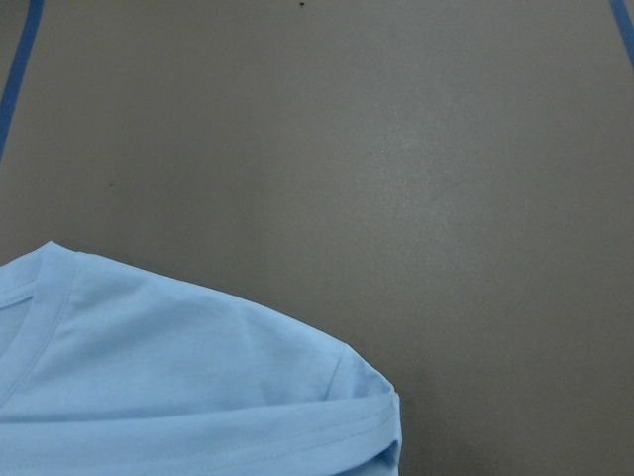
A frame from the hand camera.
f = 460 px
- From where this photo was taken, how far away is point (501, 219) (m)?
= 0.252
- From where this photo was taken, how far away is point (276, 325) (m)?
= 0.229
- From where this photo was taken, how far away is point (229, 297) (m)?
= 0.236
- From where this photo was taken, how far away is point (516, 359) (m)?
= 0.224
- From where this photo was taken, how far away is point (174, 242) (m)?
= 0.250
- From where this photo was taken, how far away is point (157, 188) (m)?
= 0.262
